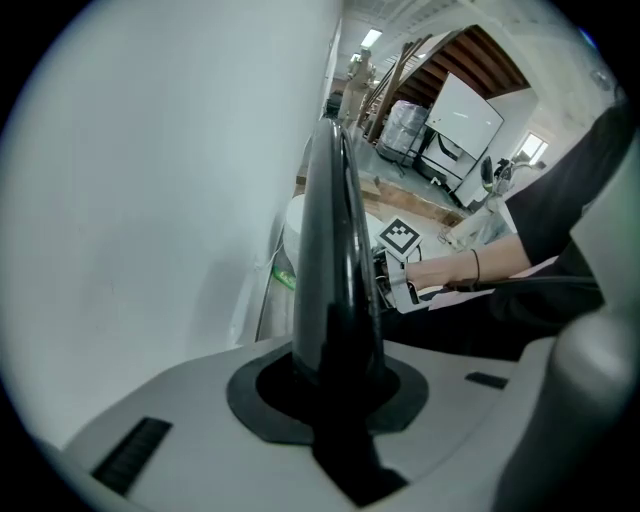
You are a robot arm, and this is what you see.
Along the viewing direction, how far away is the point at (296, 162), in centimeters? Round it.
128
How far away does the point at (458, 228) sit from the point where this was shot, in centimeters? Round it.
172
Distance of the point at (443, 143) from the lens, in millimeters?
1792
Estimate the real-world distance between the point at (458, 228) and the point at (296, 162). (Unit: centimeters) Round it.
230
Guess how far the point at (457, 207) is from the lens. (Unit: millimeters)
2022
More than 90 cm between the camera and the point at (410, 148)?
yes
